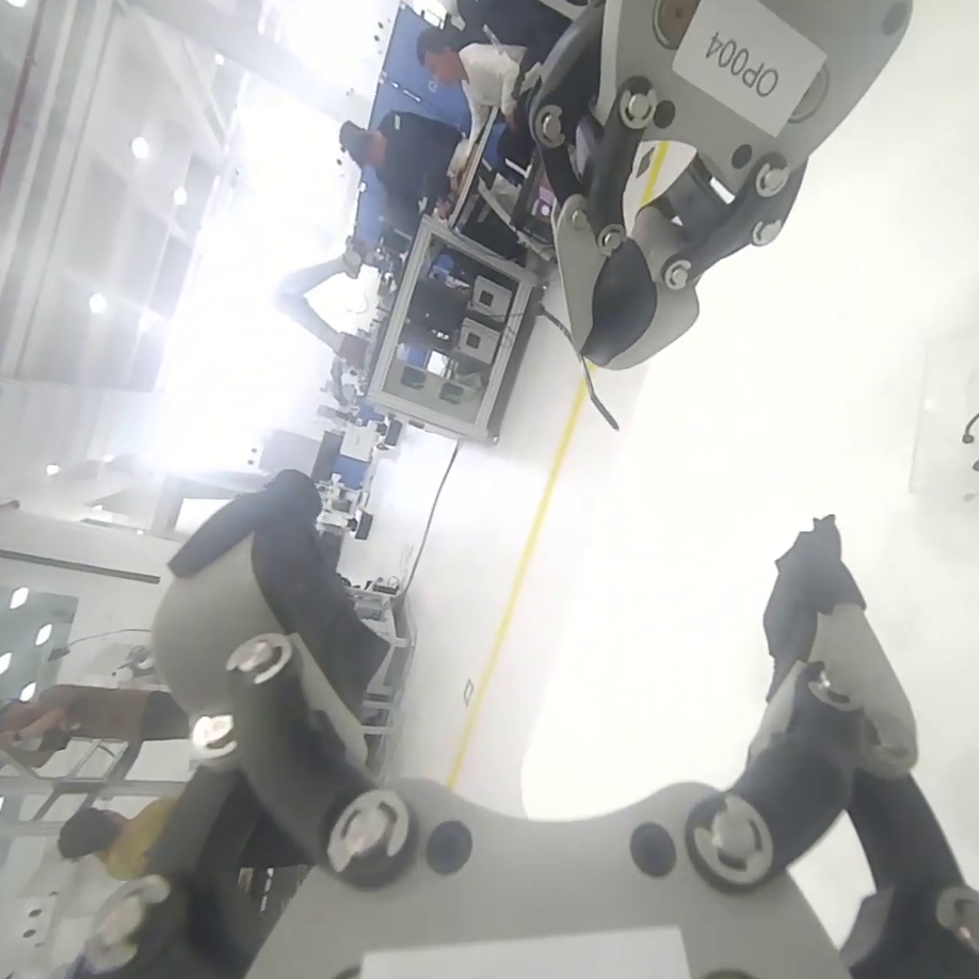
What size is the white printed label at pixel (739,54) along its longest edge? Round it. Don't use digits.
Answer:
Three centimetres
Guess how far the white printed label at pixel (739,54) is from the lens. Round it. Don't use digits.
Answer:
Eleven centimetres
